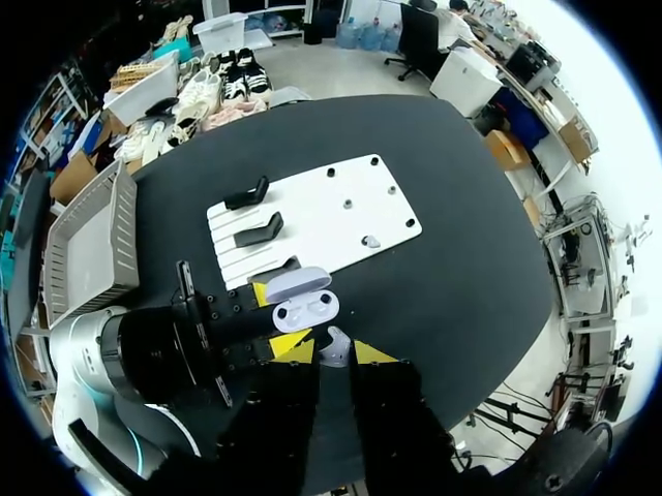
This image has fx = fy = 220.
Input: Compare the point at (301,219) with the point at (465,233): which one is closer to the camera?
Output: The point at (301,219).
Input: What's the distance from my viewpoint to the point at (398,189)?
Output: 0.336 metres.
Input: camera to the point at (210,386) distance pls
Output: 0.141 metres.
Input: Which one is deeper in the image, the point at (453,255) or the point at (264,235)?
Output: The point at (453,255).
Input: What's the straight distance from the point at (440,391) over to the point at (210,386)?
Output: 0.326 metres.
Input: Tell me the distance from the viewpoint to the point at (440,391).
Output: 0.278 metres.
